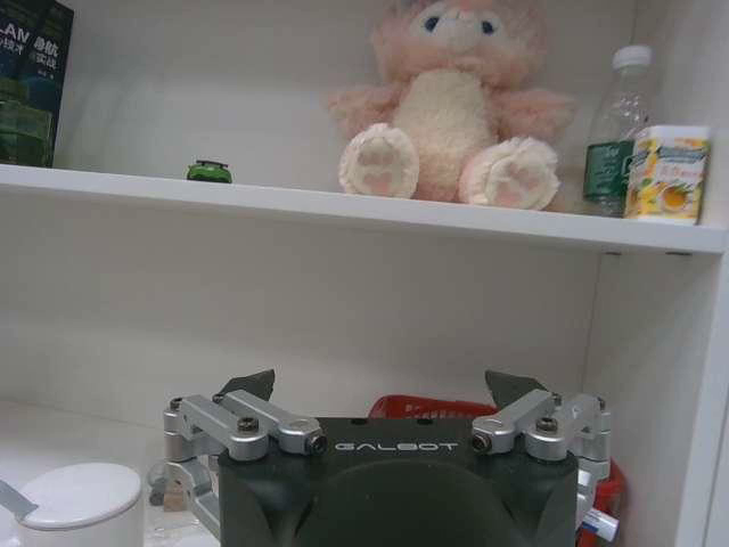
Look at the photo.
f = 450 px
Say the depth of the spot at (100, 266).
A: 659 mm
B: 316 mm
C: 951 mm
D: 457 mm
A
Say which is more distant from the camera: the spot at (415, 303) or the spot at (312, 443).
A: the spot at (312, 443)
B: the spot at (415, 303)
B
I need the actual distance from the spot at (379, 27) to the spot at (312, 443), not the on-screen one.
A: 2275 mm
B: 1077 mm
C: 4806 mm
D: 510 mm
D
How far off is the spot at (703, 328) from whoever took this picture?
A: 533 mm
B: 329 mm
B
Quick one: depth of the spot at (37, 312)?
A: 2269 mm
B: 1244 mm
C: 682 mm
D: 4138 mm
C
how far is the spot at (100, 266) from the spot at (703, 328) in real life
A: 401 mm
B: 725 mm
B
